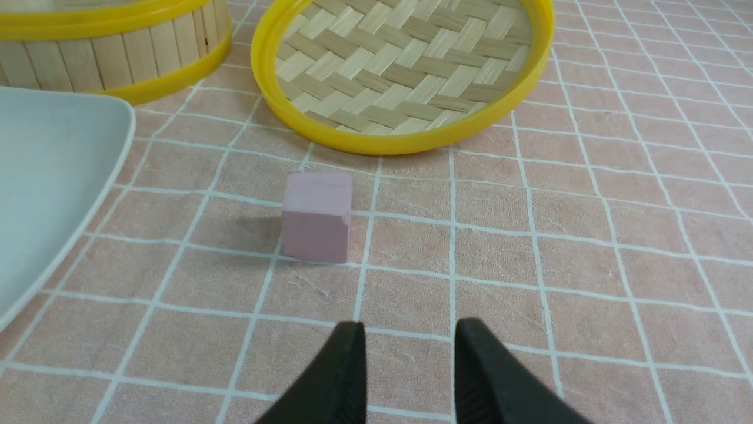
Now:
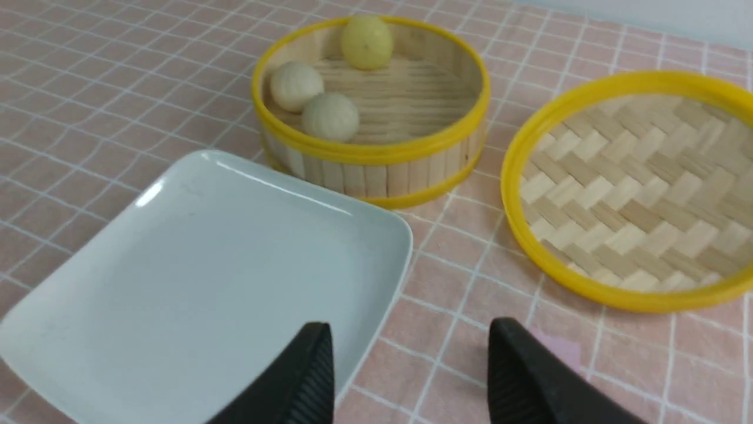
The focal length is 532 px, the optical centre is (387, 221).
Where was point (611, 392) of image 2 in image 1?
[398, 230]
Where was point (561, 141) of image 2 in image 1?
[315, 21]
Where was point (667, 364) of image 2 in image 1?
[452, 195]
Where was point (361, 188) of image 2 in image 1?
[63, 79]
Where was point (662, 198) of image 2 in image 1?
[422, 56]
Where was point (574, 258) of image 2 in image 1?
[342, 121]
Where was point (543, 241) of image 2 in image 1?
[308, 112]
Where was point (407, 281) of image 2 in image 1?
[137, 172]
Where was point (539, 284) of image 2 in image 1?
[307, 151]
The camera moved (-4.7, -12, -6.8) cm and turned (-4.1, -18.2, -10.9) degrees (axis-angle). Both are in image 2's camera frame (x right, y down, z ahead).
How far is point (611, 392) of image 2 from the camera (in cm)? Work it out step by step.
In image 1: (398, 230)
Lens distortion: small
With the camera's turn undone = (398, 230) rotated by (4.1, 18.2, 10.9) degrees = (575, 210)
Parallax in y = 210 - 392 = -182 px
Pixels from centre = 210 - 221 = -11 px
Depth = (focal length · move down - pixels from centre · move ahead) / parallax = (532 · (-12) - (-11) · (-6.8)) / (-182) = (-6384 - 74.8) / (-182) = -6458.8 / (-182) = 35.5 cm
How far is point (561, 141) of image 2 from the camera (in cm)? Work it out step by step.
In image 1: (315, 21)
Lens distortion: small
With the camera's turn undone = (315, 21) rotated by (4.1, 18.2, 10.9) degrees = (530, -22)
Parallax in y = -22 - 141 = -163 px
Pixels from centre = -22 - 221 = -243 px
Depth = (focal length · move down - pixels from centre · move ahead) / parallax = (532 · (-12) - (-243) · (-6.8)) / (-163) = (-6384 - 1652.4) / (-163) = -8036.4 / (-163) = 49.3 cm
